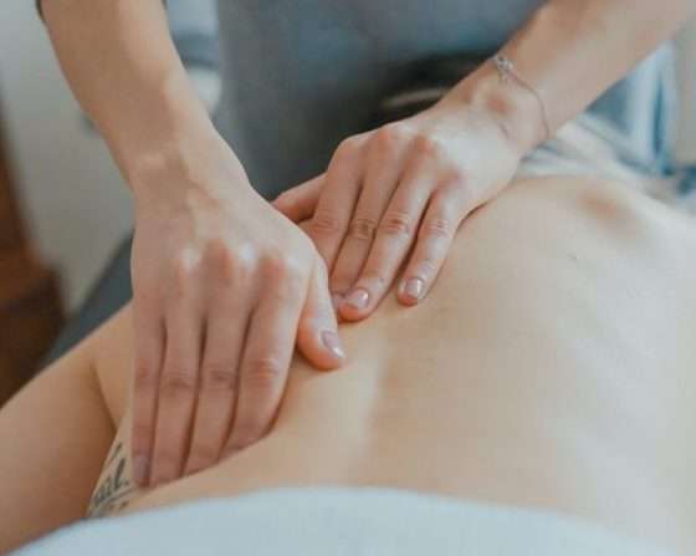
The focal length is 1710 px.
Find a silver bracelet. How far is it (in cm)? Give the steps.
Pixel: (516, 76)
Edge pixels: (496, 54), (549, 137)
Size in the image = √((549 − 496)² + (137 − 54)²) = 98 px
True size ≈ 5.5 cm
Distance from the camera = focal length × true size / size in the image = 1710 × 5.5 / 98 = 96.0 cm
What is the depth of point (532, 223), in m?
0.79
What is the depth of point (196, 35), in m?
1.24
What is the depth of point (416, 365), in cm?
72.0
